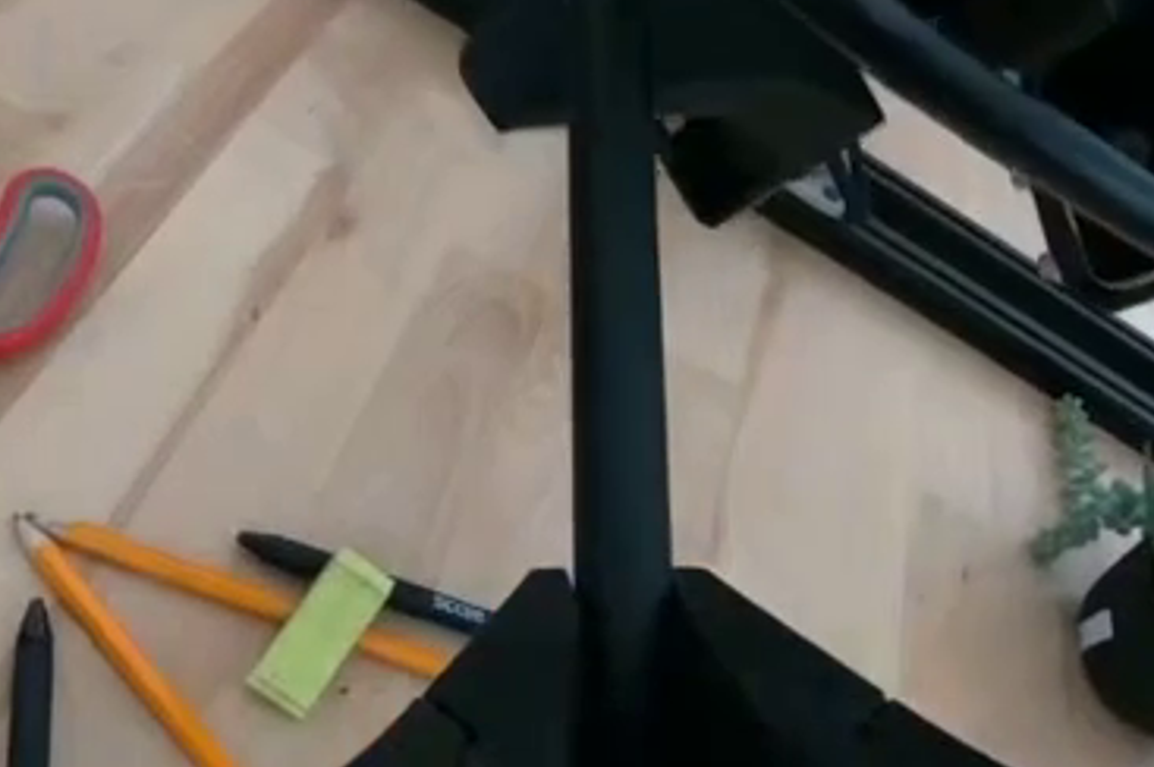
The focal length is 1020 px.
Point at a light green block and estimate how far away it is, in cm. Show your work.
Pixel: (316, 639)
Endpoints: (272, 703), (370, 564)
Size in pixels = √((370 − 272)² + (703 − 564)²) = 170 px
Physical size ≈ 4.9 cm
Depth = focal length × physical size / size in pixels = 1020 × 4.9 / 170 = 29.4 cm
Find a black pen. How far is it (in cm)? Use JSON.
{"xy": [281, 554], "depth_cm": 31.0}
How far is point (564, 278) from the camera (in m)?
0.431
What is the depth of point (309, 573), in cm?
31.3
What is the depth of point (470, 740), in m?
0.067
